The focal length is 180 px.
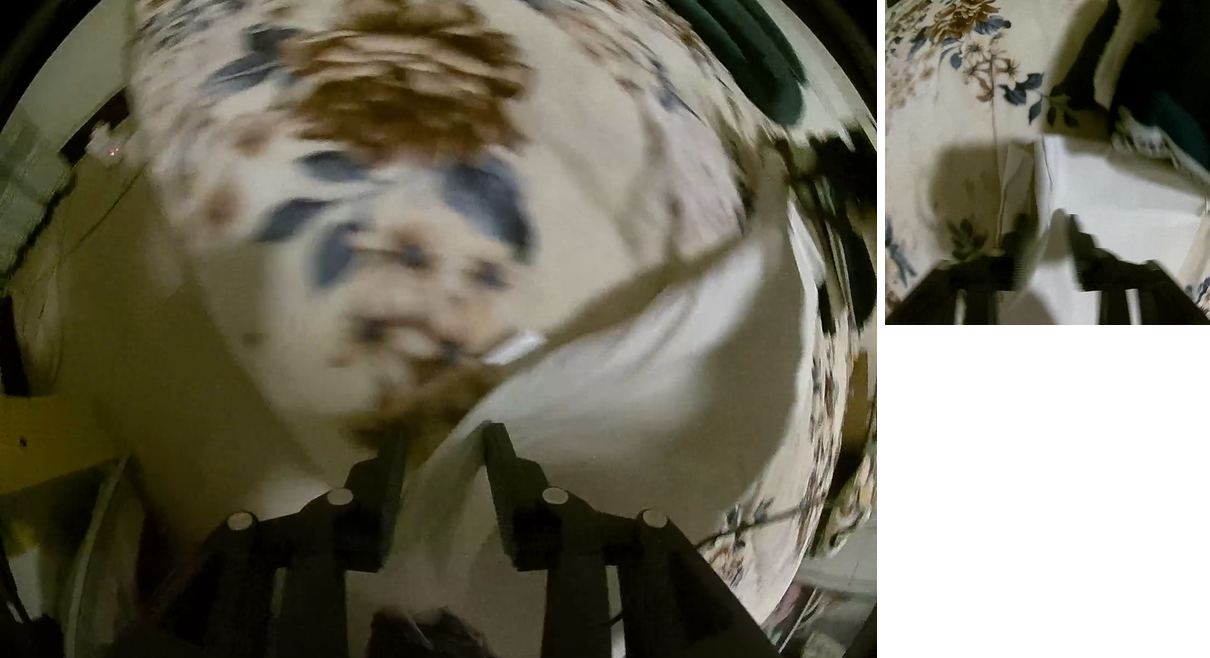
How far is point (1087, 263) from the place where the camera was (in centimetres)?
6.9

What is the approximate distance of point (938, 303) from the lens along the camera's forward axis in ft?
0.120

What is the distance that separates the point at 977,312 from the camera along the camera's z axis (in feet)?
0.123

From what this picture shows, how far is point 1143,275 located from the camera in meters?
0.052

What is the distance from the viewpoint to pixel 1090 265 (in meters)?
0.067

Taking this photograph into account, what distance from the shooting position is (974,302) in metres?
0.042

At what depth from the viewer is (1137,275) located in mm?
53
